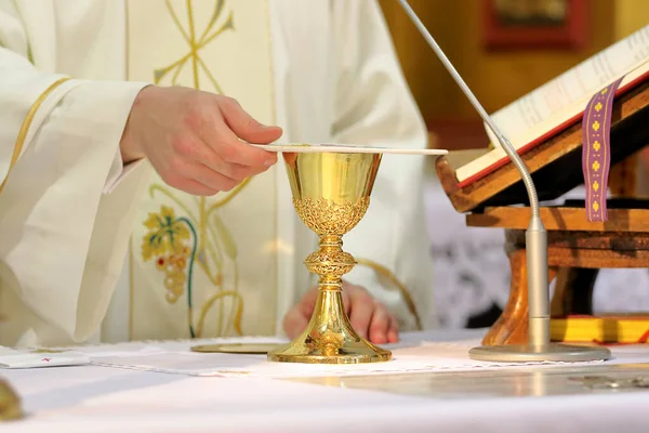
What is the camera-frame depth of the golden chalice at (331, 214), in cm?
241.9
